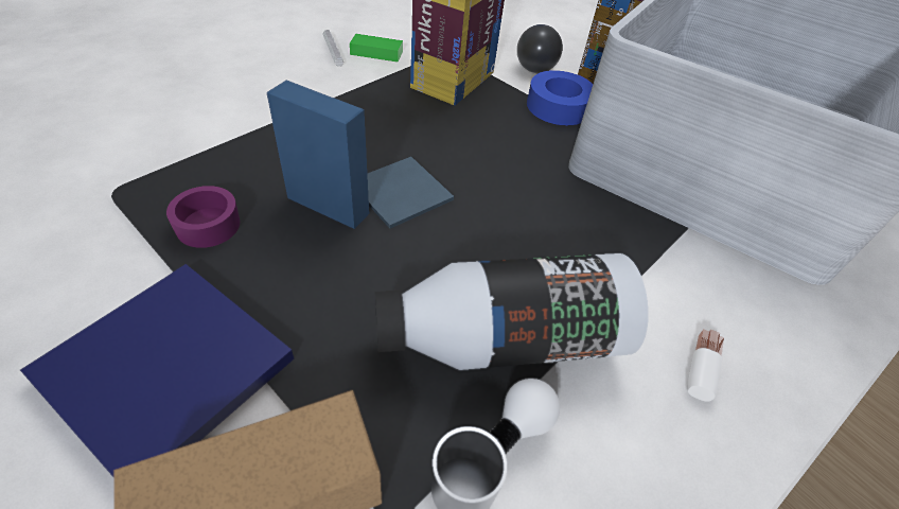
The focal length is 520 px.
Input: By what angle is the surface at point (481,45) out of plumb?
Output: Approx. 0 deg
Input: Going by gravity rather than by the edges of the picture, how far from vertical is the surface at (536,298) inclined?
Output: Approx. 67 deg
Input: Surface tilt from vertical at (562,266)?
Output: Approx. 75 deg
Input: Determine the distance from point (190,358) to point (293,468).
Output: Approx. 0.096 m
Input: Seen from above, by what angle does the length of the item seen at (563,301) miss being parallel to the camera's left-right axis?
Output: Approx. 8 deg
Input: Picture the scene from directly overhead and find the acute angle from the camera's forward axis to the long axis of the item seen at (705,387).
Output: Approx. 22 deg
